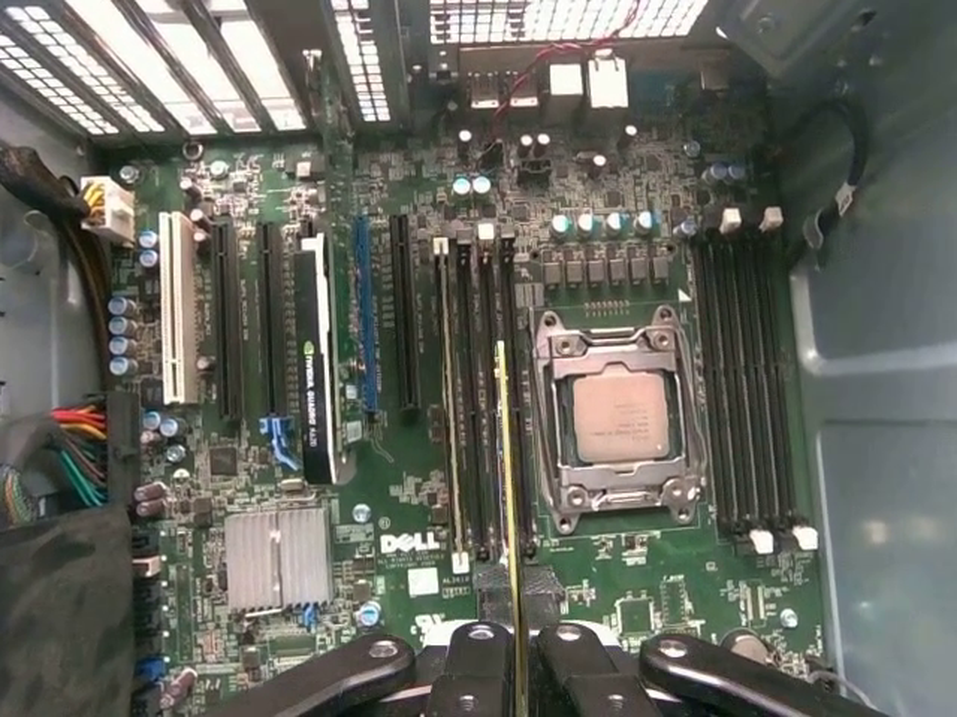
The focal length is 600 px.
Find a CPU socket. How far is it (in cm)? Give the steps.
Pixel: (619, 447)
Endpoints: (615, 329), (622, 510)
Size in pixels = √((622 − 615)² + (510 − 329)²) = 181 px
Actual size ≈ 8.4 cm
Depth = focal length × actual size ÷ size in pixels = 600 × 8.4 ÷ 181 = 27.8 cm
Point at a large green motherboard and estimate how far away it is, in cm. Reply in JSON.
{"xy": [420, 312], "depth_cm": 27.8}
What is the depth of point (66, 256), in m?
0.251
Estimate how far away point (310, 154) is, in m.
0.282
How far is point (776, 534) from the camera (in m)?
0.264
